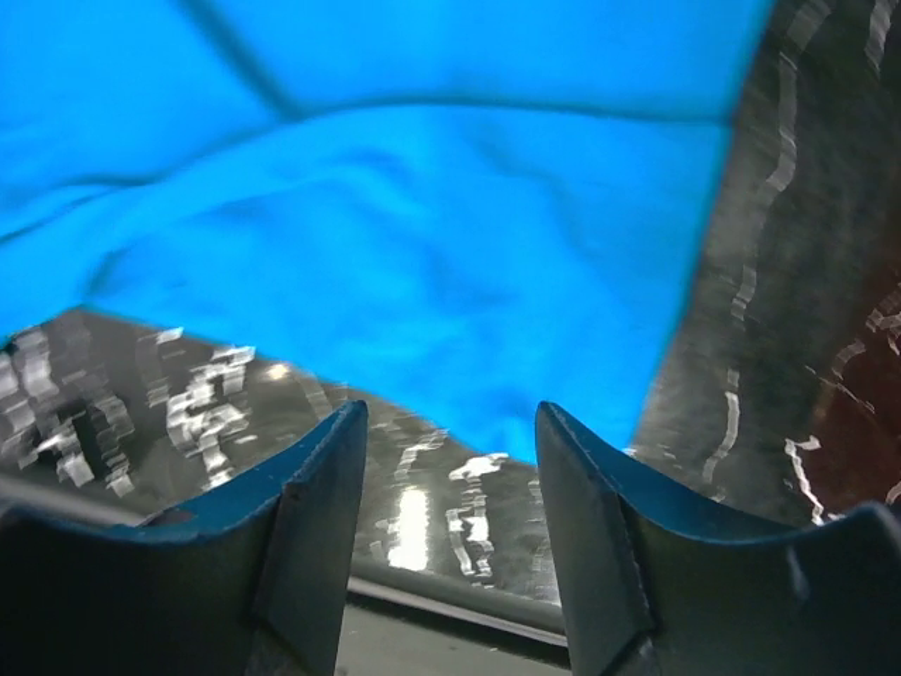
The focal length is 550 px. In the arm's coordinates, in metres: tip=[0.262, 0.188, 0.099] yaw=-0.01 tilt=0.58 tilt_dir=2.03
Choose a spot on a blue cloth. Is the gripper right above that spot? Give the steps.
Blue cloth: at (439, 203)
Going straight down, the gripper lands at: (516, 311)
Error right in the picture: about -0.032 m
Error up in the picture: about 0.045 m
Picture right, in the arm's axes = (cos(yaw), sin(yaw)) = (cos(-0.01), sin(-0.01)) = (1.000, -0.010)
Picture up, in the arm's axes = (-sin(yaw), cos(yaw)) = (0.010, 1.000)
Move = error right * picture right + error up * picture up = -0.032 * (1.000, -0.010) + 0.045 * (0.010, 1.000) = (-0.032, 0.045) m
Target = tip + move = (0.262, 0.188) + (-0.032, 0.045) = (0.230, 0.233) m
Length of the move = sqrt((-0.032)^2 + 0.045^2) = 0.055 m
Lined up (within 0.02 m)? 0.055 >= 0.02, so no
